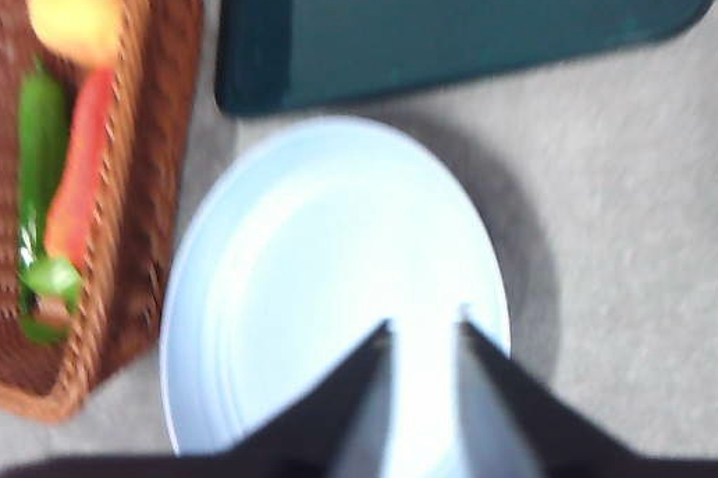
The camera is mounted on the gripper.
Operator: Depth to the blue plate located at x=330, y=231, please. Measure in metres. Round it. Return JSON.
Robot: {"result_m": 0.31}
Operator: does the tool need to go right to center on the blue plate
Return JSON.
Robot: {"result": false}
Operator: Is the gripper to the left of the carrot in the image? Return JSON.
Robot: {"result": false}
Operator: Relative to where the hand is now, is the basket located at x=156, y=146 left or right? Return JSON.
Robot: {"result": "left"}
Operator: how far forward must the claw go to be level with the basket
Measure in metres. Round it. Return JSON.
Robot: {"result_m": 0.22}
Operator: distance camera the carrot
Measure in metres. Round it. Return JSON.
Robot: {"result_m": 0.36}
